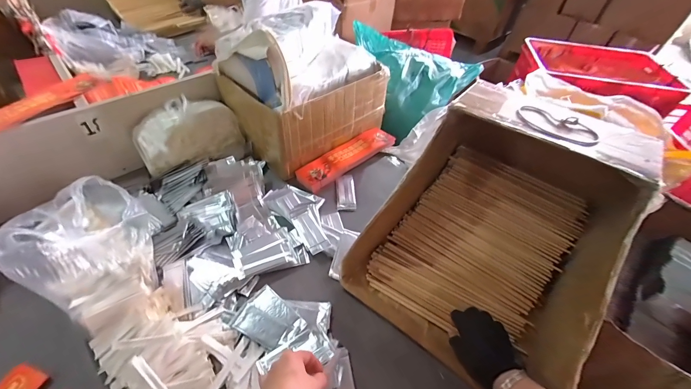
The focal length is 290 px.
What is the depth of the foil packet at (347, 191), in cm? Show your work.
Endpoints: (344, 175), (347, 211)
Physical span ≈ 9.9 cm
Span in pixels = √((347 − 344)² + (211 − 175)²) = 36 px
Depth = focal length × physical span / span in pixels = 290 × 9.9 / 36 = 79.8 cm
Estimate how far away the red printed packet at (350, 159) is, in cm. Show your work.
Endpoints: (301, 184), (385, 132)
Physical span ≈ 29.8 cm
Span in pixels = √((385 − 301)² + (184 − 132)²) = 99 px
Depth = focal length × physical span / span in pixels = 290 × 29.8 / 99 = 87.3 cm
